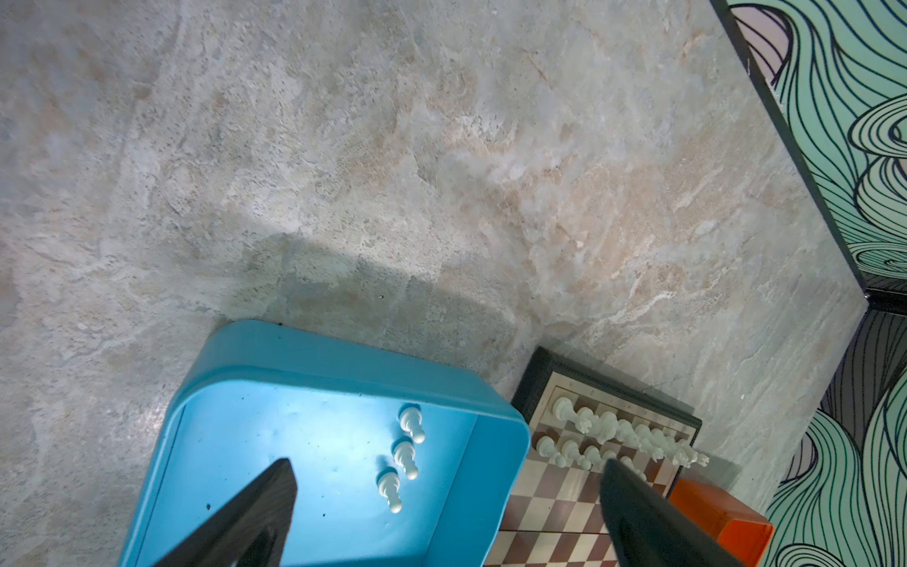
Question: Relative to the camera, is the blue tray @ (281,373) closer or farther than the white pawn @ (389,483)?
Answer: closer

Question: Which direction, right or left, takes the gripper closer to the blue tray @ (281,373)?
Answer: left

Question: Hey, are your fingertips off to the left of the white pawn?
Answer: No.

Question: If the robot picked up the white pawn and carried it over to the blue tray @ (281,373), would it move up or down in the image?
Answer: up

